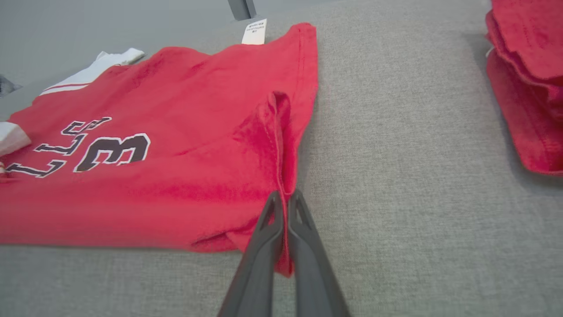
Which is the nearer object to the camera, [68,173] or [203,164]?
[203,164]

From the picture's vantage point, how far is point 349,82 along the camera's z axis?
0.592ft

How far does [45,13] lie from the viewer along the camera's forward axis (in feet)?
1.90

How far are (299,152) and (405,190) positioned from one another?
0.07m

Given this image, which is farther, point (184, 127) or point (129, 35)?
point (129, 35)

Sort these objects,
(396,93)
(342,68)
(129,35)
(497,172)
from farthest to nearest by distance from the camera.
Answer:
(129,35) > (342,68) > (396,93) > (497,172)

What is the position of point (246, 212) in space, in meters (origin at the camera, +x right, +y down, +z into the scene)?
(-0.021, 0.023, 0.133)

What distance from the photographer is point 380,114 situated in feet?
0.52

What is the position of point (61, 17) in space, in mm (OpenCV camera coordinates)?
(-634, -457, 590)

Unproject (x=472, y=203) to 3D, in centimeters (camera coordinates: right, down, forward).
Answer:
(10.8, 1.6, 11.9)

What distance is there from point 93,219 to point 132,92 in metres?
0.15

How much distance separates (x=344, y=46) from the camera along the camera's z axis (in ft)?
0.68

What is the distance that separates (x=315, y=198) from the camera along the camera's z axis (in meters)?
0.14

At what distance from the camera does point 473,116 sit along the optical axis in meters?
0.14

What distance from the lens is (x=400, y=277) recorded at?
0.363 feet

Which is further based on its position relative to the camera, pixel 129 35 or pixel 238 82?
pixel 129 35

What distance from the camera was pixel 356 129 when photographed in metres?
0.15

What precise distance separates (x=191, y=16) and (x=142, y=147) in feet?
1.92

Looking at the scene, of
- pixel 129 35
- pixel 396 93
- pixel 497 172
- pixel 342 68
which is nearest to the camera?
pixel 497 172

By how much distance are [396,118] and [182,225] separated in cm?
16.2

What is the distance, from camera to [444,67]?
17.1 centimetres

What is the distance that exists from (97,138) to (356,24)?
0.28 meters

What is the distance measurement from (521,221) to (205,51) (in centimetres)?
32.5
